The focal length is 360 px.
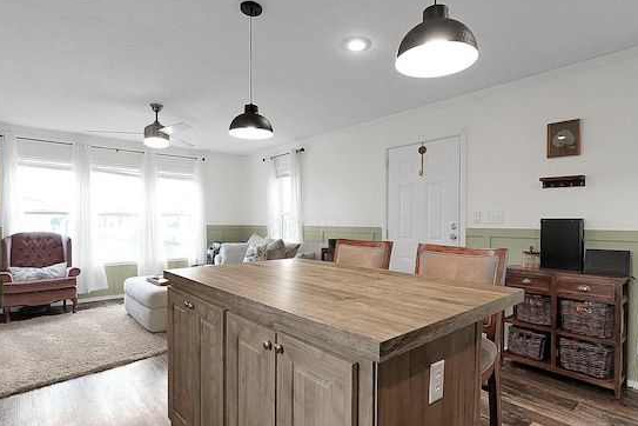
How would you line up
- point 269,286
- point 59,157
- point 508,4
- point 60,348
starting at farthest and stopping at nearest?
point 59,157
point 60,348
point 508,4
point 269,286

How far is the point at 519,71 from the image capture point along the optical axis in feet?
9.89

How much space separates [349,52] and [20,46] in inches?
92.7

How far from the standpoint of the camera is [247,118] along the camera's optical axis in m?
2.32

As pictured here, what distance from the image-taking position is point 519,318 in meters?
2.83

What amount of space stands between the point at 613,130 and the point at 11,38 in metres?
4.35

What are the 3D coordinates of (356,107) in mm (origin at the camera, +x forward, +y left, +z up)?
(4069, -425, 1168)

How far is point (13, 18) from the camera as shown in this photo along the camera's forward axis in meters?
2.33

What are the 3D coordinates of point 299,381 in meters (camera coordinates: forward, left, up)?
(1.07, 0.06, -0.51)

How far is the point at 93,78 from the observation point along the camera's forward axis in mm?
3299

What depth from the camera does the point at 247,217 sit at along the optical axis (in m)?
6.99

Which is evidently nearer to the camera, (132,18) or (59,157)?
(132,18)

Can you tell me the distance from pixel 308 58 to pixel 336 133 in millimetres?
2238

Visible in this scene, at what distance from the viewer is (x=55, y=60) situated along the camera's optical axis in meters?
2.95

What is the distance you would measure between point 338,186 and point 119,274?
12.1 ft

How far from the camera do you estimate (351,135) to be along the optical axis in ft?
15.9

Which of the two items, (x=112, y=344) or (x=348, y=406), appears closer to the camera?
(x=348, y=406)

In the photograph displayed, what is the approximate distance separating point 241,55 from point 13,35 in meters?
1.48

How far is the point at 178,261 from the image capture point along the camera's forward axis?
625 centimetres

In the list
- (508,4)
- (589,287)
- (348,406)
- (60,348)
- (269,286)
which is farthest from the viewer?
(60,348)

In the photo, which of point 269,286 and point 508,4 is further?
point 508,4

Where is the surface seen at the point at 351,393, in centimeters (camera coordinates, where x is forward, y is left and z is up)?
(90, -8, -46)

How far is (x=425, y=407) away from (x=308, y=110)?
364 centimetres
